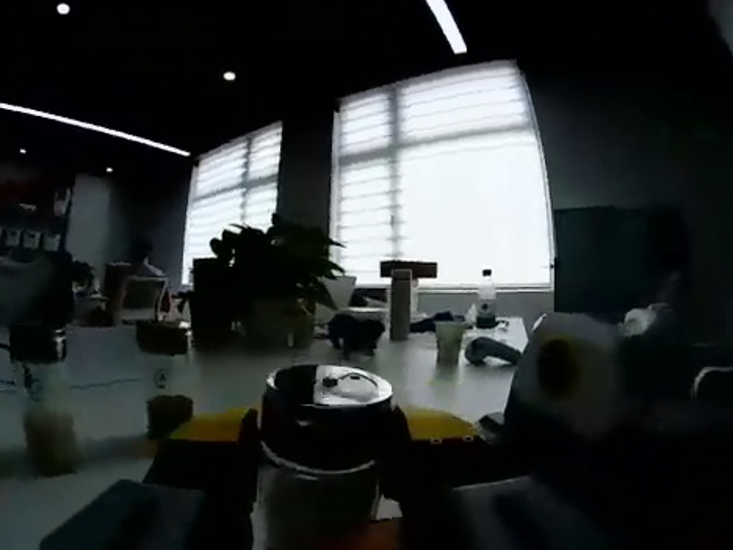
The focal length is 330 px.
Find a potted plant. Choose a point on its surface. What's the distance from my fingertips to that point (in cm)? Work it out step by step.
Where the fingertips would meet: at (321, 392), depth ~ 12.4 cm
Potted plant: at (279, 265), depth ~ 85.8 cm
Forward = object depth - fingertip depth = 85.8 - 12.4 = 73.4 cm
Right of the fingertips ~ -12.3 cm
Down from the fingertips ~ -4.9 cm
Straight-line distance = sqrt(forward**2 + right**2 + down**2) = sqrt(73.4**2 + (-12.3)**2 + (-4.9)**2) = 74.6 cm
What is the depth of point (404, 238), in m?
2.392
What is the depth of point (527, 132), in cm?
188.6
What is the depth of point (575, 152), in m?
1.655
